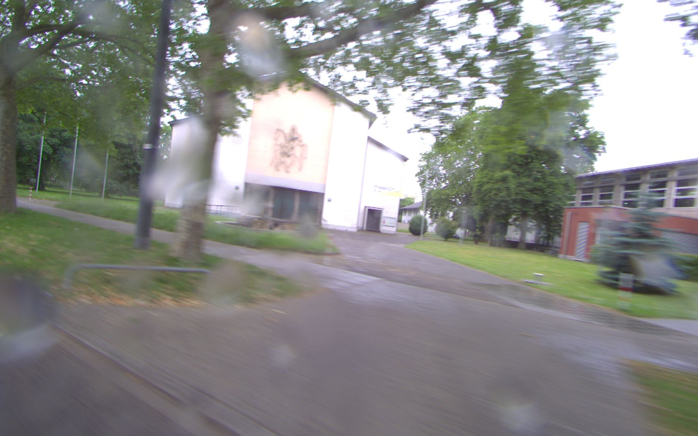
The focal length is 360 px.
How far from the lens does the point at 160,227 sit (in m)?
15.5

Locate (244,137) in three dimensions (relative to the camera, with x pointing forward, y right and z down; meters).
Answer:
(35.60, -10.54, -8.63)

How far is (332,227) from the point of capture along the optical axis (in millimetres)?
37072

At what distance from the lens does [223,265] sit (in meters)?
7.48

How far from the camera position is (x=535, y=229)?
37.6 meters

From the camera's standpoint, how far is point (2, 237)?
27.7ft

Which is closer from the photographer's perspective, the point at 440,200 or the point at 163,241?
the point at 163,241

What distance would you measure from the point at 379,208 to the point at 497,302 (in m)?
37.6

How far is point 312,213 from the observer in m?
37.7

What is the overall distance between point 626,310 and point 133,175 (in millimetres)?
47162

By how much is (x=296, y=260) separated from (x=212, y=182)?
15.2 feet

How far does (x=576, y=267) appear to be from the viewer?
18633 mm

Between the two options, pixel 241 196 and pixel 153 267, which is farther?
pixel 241 196

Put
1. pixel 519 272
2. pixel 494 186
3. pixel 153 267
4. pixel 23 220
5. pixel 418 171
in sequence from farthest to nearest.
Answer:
pixel 418 171 → pixel 494 186 → pixel 519 272 → pixel 23 220 → pixel 153 267

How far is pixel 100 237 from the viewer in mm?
10314

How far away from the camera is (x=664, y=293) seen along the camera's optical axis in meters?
12.3

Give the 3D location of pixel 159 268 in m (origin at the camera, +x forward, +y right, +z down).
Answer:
(6.40, -3.41, 0.70)

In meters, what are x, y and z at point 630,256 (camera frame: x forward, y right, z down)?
(12.76, 9.97, 0.99)

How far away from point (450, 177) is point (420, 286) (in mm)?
47341

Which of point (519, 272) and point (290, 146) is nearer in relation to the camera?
point (519, 272)

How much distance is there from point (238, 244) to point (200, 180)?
21.4 feet

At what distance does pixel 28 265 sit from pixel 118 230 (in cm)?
819

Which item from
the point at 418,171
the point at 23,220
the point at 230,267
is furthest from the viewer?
the point at 418,171
